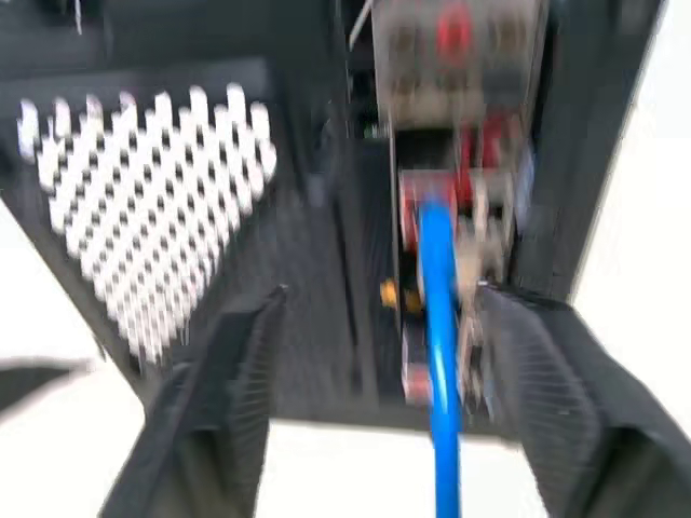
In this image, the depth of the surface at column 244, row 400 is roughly 6.6 cm.
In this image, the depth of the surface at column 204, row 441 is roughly 6.0 cm.
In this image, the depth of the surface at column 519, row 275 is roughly 15.2 cm.
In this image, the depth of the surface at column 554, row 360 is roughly 6.9 cm.
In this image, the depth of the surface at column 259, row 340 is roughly 7.5 cm.
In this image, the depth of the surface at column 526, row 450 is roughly 7.9 cm.
